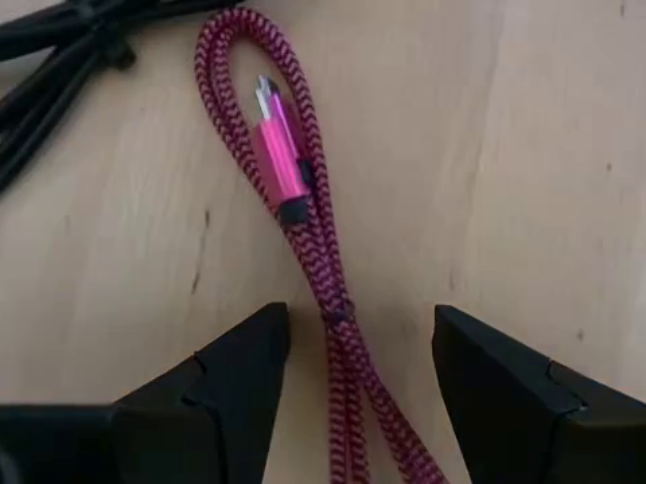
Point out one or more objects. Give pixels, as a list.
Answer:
- pink braided USB cable (287, 149)
- small tie (339, 319)

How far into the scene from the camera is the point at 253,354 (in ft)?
0.253

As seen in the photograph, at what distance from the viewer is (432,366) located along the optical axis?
10.3 cm

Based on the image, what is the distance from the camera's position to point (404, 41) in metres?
0.107

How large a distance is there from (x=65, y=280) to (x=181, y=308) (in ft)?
0.087

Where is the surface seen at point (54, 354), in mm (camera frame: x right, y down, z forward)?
(-59, 25, 95)

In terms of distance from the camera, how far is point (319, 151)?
102mm

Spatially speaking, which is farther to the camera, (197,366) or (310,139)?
(310,139)

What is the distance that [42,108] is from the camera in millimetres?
97

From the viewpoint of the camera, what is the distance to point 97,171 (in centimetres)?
9.8

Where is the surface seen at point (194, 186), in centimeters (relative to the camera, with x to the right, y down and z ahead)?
(-3.0, -1.3, 10.0)

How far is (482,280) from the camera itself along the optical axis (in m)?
0.105

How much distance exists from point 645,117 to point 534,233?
4.3cm

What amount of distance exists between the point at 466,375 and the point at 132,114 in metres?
0.092

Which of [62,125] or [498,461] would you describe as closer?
[498,461]

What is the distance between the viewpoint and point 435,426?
4.00 inches

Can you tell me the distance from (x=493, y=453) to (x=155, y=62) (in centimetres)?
10.8
